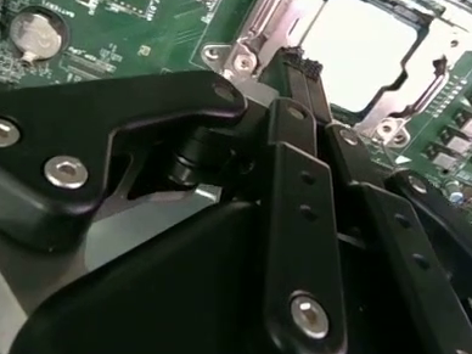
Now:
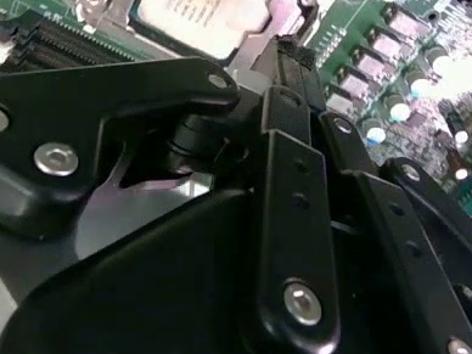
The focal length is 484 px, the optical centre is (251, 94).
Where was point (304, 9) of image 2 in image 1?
[434, 64]
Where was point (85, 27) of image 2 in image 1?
hidden
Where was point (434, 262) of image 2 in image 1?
on the gripper
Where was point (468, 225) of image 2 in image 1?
on the gripper
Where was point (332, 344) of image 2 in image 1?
on the gripper
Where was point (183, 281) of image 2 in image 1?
on the gripper
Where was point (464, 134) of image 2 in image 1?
out of view
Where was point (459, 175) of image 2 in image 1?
out of view
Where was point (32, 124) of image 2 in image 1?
on the gripper
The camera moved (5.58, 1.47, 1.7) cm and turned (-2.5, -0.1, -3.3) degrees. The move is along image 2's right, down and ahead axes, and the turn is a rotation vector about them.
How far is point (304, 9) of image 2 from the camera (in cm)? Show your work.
Same point in image 1: (434, 64)
Lens distortion: small
Corrected for the turn = (434, 64) rotated by (2.5, 0.1, 3.3) degrees = (438, 53)
Disparity in x = 438 - 304 = 134 px
Pixels from centre = 438 - 251 = 187 px
Depth = (focal length * move right - pixels from centre * move ahead) / disparity = (484 * 5.58 - 187 * 1.7) / 134 = (2700.72 - 317.9) / 134 = 2382.82 / 134 = 17.8 cm
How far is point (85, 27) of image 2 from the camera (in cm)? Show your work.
Same point in image 1: hidden, so can't triangulate
Depth by eye ≈ 18.6 cm
